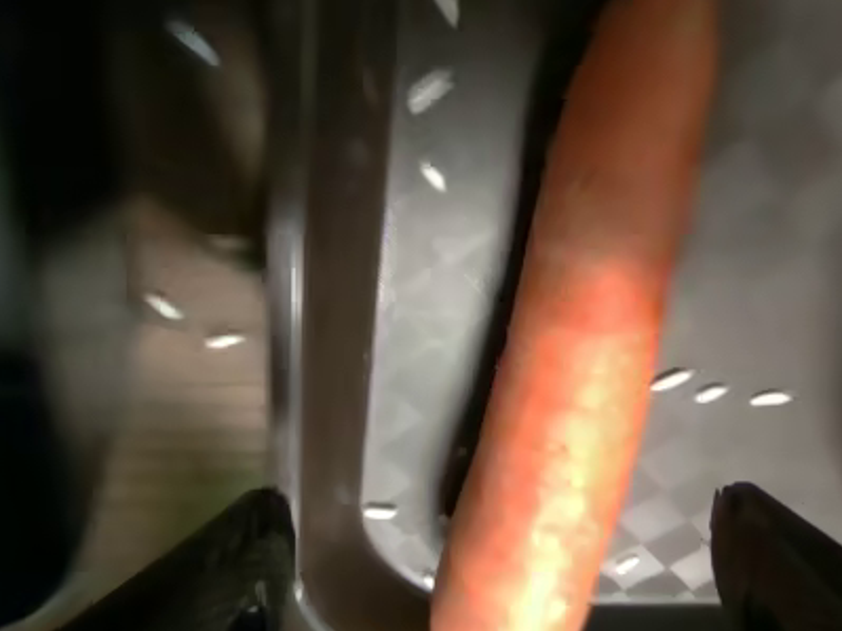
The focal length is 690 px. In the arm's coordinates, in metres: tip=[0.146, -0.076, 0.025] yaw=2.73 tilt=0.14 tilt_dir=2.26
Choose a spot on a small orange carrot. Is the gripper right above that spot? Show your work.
Small orange carrot: pixel (587, 298)
Spot straight below the gripper: (481, 415)
Error right in the image ~ 0.014 m
Error up in the image ~ 0.026 m
Image right, in the arm's axes = (cos(yaw), sin(yaw)) = (cos(2.73), sin(2.73)) = (-0.916, 0.400)
Image up, in the arm's axes = (-sin(yaw), cos(yaw)) = (-0.400, -0.916)
Move = error right * image right + error up * image up = 0.014 * (-0.916, 0.400) + 0.026 * (-0.400, -0.916) = (-0.023, -0.018) m
Target = tip + move = (0.146, -0.076) + (-0.023, -0.018) = (0.123, -0.094) m
Distance to move = sqrt((-0.023)**2 + (-0.018)**2) = 0.029 m
Lined up (within 0.02 m)? 0.029 >= 0.02, so no
